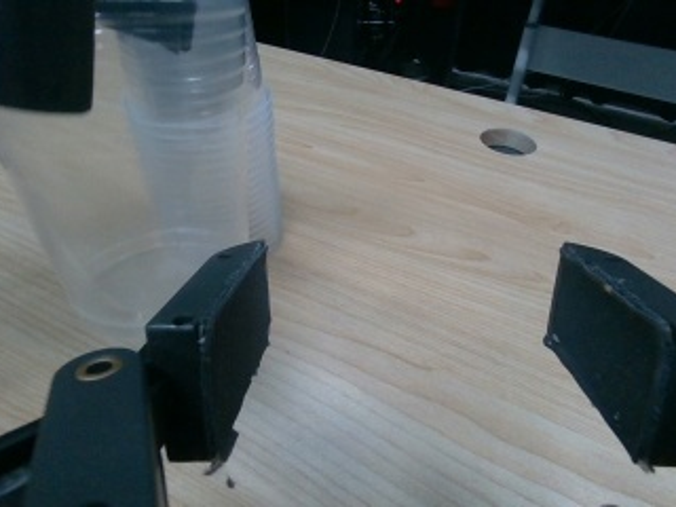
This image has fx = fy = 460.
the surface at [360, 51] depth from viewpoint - 171.5 cm
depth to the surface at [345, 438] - 19.5 cm
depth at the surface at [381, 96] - 46.6 cm
